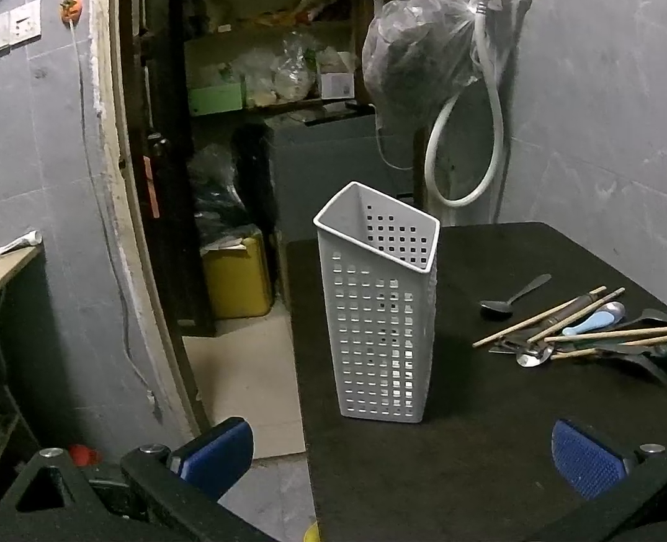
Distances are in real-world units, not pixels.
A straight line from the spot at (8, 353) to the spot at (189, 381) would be 22.2in long.
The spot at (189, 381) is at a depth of 51.7in.
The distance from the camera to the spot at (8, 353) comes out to 41.5in.
